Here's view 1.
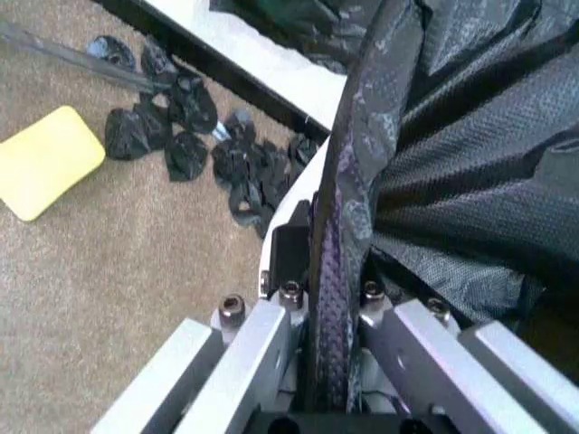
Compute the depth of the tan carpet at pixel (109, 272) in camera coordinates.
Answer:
About 40.1 cm from the camera.
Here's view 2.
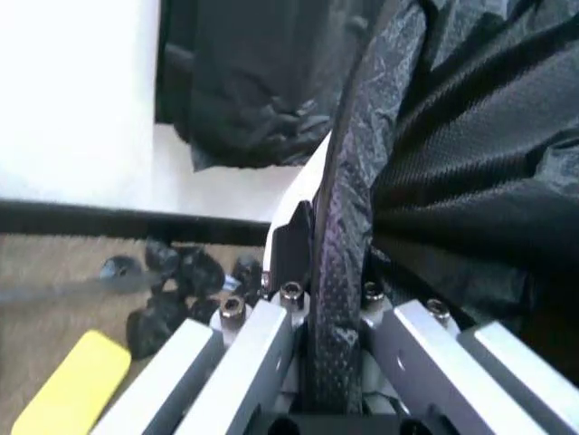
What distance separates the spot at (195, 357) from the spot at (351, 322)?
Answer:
Straight line: 4.3 cm.
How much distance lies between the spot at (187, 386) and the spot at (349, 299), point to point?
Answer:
My estimate is 4.6 cm.
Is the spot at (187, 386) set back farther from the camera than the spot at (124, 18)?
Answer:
no
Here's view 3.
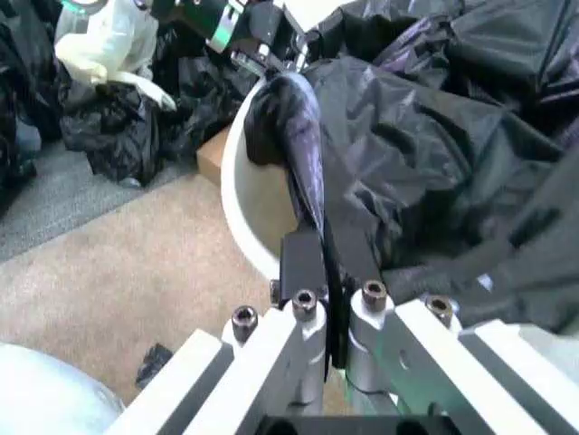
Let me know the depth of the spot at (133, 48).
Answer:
It's 82.7 cm away.
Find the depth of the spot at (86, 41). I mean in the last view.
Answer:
Roughly 72.2 cm.
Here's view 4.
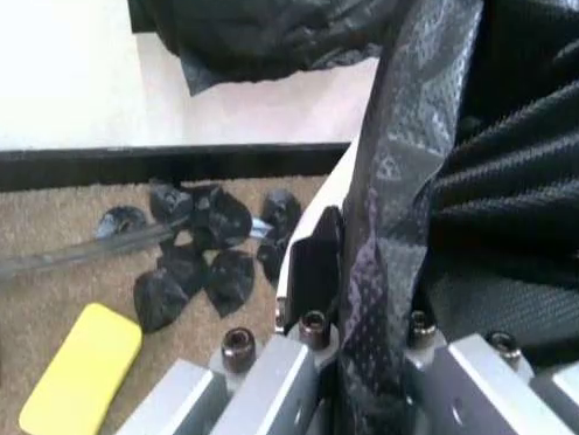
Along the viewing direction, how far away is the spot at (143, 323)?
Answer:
It's roughly 46.3 cm from the lens.
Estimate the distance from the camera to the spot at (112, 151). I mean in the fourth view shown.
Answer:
I'd say 51.3 cm.
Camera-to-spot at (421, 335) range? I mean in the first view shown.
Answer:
7.1 cm, roughly.
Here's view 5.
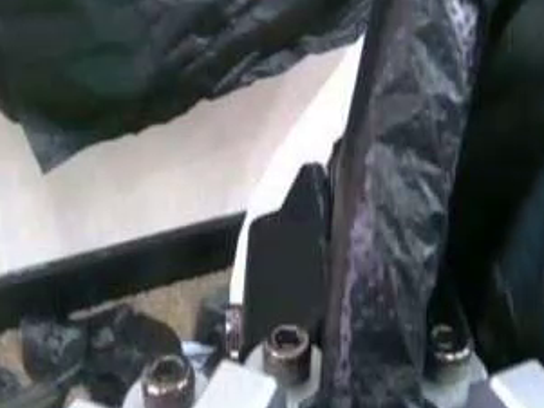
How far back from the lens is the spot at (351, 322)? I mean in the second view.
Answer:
About 8.3 cm.
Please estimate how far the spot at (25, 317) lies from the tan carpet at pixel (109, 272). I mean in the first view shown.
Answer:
Straight line: 9.3 cm.
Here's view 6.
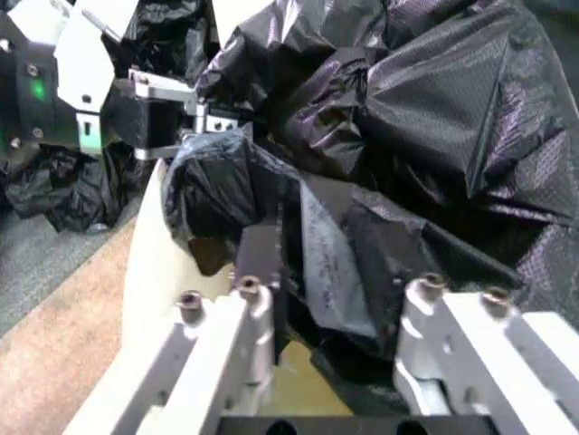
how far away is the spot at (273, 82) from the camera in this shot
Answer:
22.5 cm or so.
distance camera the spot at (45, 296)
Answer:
Somewhere near 67.1 cm.
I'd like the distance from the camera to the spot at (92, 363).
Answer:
Approximately 57.4 cm.
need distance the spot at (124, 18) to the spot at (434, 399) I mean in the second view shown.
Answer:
Around 41.2 cm.
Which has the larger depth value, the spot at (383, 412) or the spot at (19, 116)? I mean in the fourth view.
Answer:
The farther one is the spot at (19, 116).
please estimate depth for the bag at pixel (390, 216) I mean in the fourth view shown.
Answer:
Somewhere near 8.5 cm.
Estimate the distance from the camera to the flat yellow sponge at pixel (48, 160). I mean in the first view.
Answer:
Estimated at 35.5 cm.
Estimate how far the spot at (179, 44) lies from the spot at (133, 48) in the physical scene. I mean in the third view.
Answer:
Looks like 14.0 cm.
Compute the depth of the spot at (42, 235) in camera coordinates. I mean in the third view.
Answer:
68.4 cm, roughly.
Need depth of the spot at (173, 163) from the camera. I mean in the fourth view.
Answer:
Roughly 54.8 cm.
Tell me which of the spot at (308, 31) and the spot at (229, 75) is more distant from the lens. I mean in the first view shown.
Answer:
My answer is the spot at (229, 75).
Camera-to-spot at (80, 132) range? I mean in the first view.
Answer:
38.1 cm or so.
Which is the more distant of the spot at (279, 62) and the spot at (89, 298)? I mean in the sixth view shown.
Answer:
I think the spot at (89, 298).
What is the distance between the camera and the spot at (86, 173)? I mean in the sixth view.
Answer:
Somewhere near 75.0 cm.
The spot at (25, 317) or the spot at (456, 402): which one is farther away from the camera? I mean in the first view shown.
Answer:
The spot at (25, 317) is further.
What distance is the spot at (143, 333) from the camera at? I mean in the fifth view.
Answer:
Roughly 57.0 cm.
